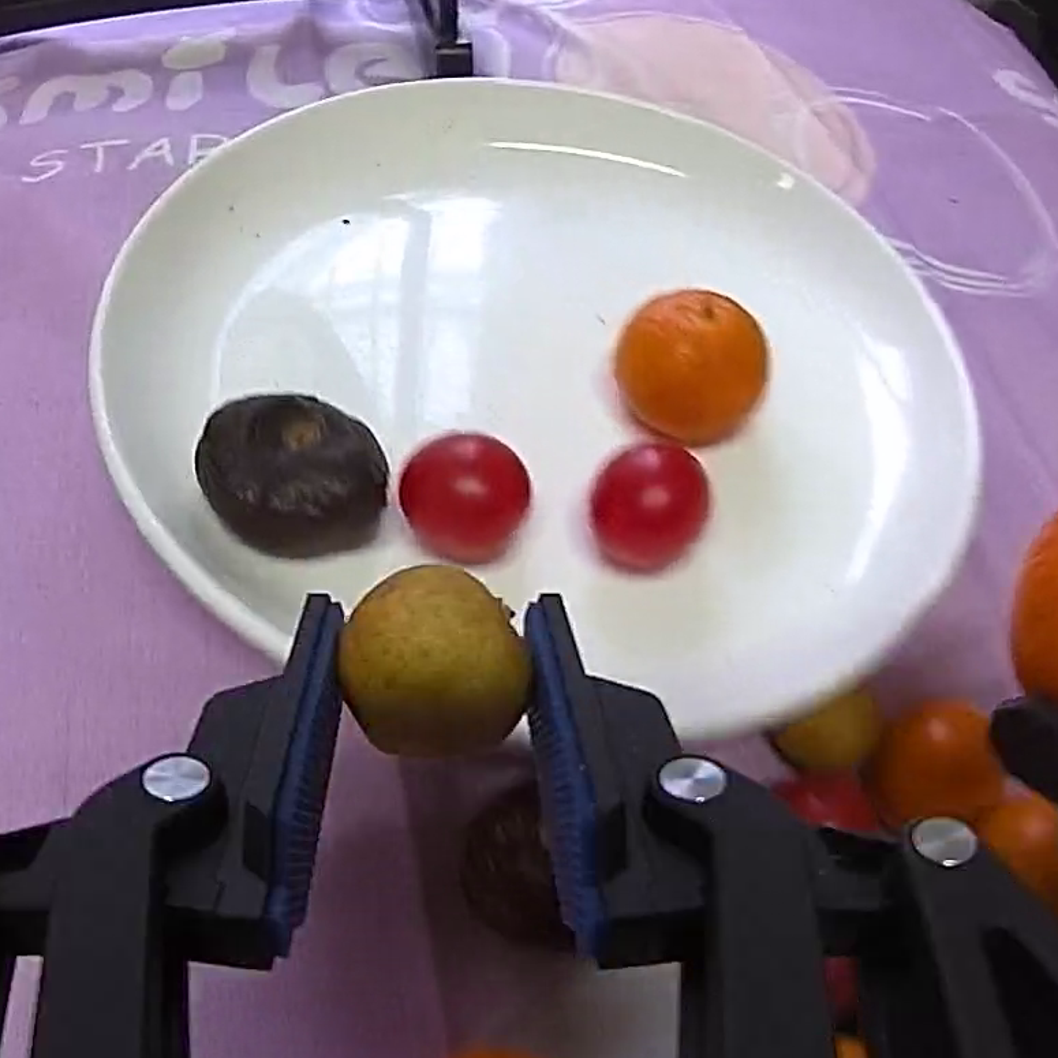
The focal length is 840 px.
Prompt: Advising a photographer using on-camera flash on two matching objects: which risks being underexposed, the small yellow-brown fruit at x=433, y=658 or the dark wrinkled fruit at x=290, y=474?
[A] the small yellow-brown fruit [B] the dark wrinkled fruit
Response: B

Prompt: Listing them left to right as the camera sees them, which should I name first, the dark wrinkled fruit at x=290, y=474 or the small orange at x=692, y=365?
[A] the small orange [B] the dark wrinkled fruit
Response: B

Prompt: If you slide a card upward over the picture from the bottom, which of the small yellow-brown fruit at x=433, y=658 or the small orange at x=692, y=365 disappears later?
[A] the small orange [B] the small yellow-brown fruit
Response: A

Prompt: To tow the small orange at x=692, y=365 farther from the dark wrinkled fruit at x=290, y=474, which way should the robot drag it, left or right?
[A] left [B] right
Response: B

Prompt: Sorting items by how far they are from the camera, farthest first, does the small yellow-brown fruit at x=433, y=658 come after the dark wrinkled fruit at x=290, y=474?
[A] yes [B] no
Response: A

